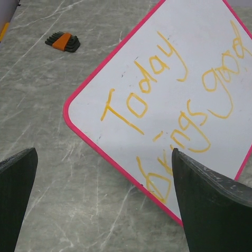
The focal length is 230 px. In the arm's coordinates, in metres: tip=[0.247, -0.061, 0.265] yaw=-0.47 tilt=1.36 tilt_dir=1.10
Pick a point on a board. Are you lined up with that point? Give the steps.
Board: at (238, 121)
Where the gripper would land, going straight down: (109, 208)
Error right in the picture ≈ 0.213 m
Error up in the picture ≈ 0.133 m
Picture right, in the arm's axes = (cos(yaw), sin(yaw)) = (cos(-0.47), sin(-0.47)) = (0.892, -0.453)
Picture up, in the arm's axes = (-sin(yaw), cos(yaw)) = (0.453, 0.892)
Move = error right * picture right + error up * picture up = 0.213 * (0.892, -0.453) + 0.133 * (0.453, 0.892) = (0.250, 0.022) m
New position = tip + move = (0.247, -0.061) + (0.250, 0.022) = (0.497, -0.039) m
Distance to move = sqrt(0.250^2 + 0.022^2) = 0.251 m
Lined up (within 0.02 m)? 0.251 >= 0.02, so no
